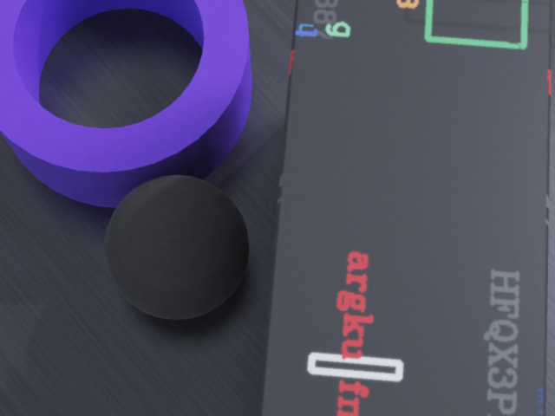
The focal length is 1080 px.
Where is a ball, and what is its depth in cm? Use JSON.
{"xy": [176, 247], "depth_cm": 39.8}
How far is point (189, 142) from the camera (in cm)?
41.8
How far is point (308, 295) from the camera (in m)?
0.245
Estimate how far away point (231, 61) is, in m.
0.427
